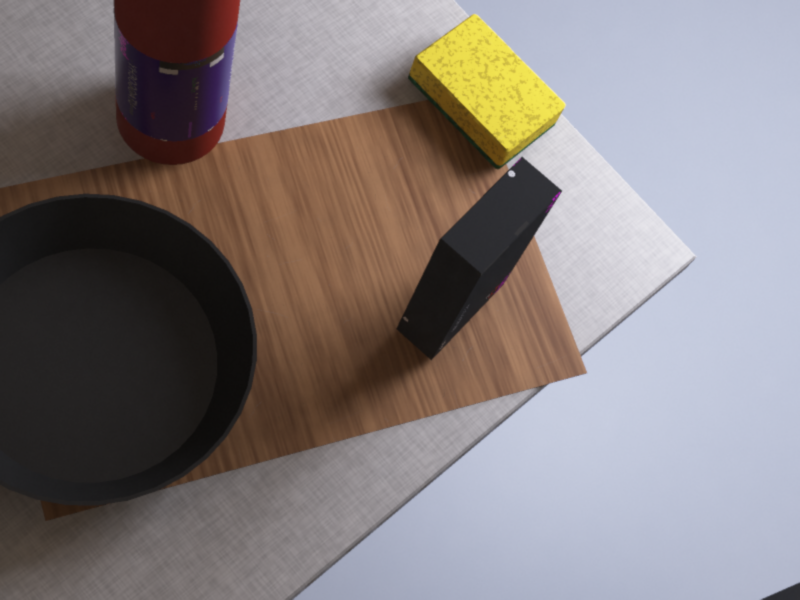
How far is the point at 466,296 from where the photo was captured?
98.2cm

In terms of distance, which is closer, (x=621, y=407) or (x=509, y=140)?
(x=509, y=140)

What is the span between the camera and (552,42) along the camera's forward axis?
2028 mm

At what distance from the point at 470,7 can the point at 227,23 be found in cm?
110.2

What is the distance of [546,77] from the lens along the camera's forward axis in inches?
78.87

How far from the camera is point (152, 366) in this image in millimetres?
1056

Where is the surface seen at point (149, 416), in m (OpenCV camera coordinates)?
(-0.186, 0.087, 1.041)

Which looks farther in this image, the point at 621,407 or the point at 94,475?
the point at 621,407

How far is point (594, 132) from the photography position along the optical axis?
1.983 metres

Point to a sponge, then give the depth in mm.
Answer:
[485, 91], 1164 mm

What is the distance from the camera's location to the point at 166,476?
0.994 meters

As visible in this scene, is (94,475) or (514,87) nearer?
(94,475)

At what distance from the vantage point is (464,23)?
1.186 meters

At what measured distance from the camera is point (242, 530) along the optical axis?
3.368 feet

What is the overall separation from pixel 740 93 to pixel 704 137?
3.97 inches

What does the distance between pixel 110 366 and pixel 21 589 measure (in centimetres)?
17.4

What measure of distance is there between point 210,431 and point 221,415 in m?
0.014

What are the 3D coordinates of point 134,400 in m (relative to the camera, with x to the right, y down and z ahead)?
(-0.198, 0.075, 1.044)
